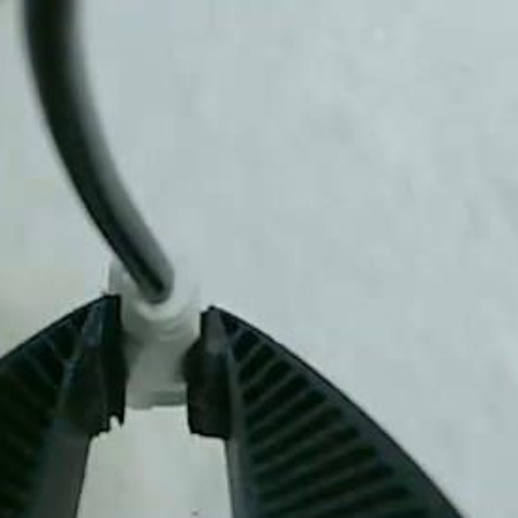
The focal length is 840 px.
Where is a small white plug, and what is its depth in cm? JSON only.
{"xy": [160, 329], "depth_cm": 13.2}
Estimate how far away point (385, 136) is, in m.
0.24
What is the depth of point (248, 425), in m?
0.11
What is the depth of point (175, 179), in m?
0.24
